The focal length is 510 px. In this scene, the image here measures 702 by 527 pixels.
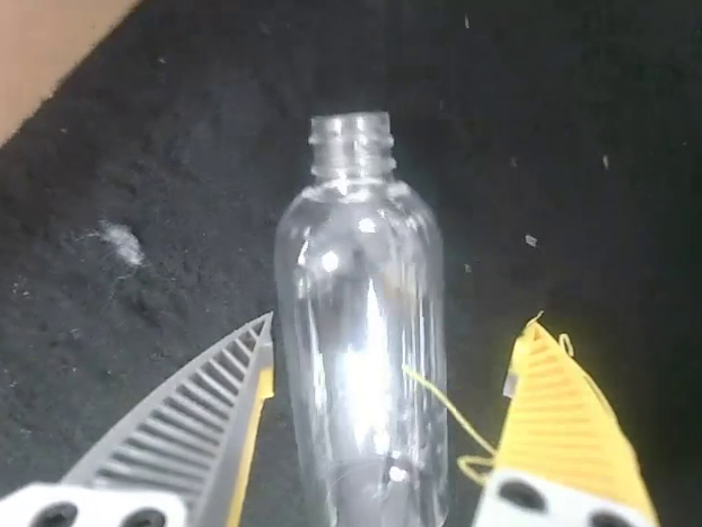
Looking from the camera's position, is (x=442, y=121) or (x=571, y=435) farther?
(x=442, y=121)

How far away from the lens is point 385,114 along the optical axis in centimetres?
13.8

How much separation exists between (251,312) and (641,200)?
11.4 centimetres

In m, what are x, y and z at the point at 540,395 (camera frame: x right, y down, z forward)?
(0.036, 0.025, 0.100)

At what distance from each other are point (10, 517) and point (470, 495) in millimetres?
141

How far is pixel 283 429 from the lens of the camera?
167 millimetres

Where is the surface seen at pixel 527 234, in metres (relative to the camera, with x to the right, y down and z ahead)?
(0.049, -0.008, 0.145)

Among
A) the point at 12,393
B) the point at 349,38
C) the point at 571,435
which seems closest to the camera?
the point at 571,435

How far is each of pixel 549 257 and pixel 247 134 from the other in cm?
9.1

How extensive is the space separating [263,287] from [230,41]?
69mm

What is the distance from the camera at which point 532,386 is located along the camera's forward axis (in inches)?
4.06

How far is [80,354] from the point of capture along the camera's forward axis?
0.535ft

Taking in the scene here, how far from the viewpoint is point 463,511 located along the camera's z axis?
17.3cm

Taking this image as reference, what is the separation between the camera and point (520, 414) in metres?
0.095

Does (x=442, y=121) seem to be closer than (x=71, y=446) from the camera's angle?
Yes

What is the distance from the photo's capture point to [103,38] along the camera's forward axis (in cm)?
13.3

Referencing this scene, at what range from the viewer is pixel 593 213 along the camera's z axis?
14.2 centimetres

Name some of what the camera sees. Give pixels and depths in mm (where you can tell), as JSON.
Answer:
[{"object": "loose yellow thread", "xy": [444, 404]}, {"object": "uncapped bottle", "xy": [359, 242], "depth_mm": 114}]
